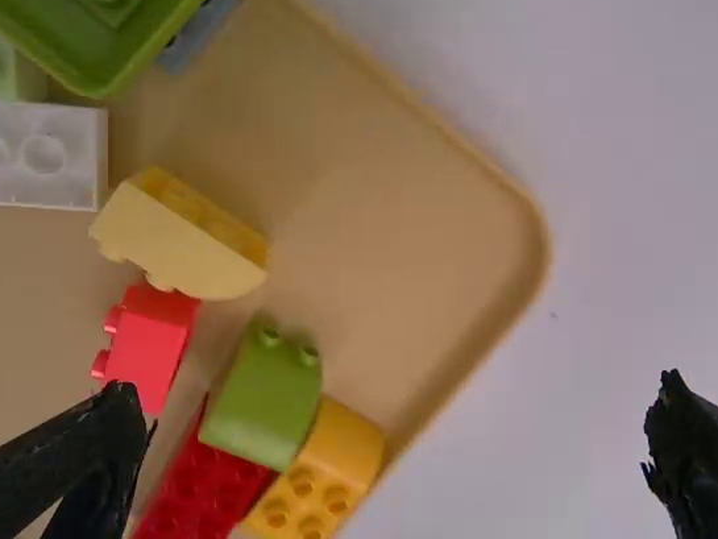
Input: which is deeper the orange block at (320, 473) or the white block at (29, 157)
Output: the orange block
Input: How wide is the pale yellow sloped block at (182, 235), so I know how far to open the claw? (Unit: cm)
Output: approx. 3.3 centimeters
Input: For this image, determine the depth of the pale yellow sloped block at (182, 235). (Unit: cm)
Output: approx. 15.3 centimeters
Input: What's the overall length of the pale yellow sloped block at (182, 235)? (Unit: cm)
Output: approx. 5.0 centimeters
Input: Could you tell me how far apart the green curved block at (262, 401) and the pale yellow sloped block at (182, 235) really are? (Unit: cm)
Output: approx. 6.5 centimeters
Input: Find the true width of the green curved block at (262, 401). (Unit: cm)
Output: approx. 3.4 centimeters
